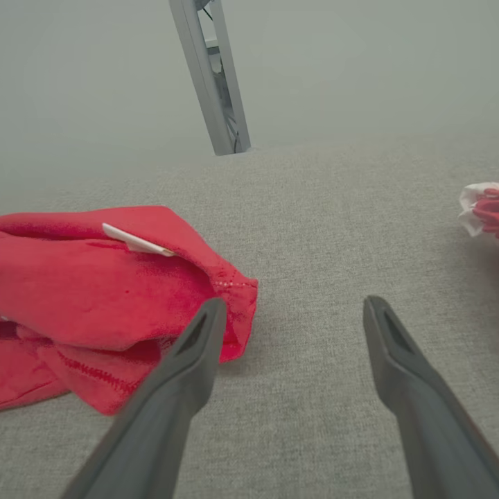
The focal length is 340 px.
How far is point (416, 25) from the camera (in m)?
0.54
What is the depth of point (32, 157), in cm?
64.4
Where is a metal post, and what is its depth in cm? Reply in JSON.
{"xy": [213, 83], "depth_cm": 58.9}
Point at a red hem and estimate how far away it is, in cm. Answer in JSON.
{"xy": [236, 288], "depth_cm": 14.4}
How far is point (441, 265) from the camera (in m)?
0.20
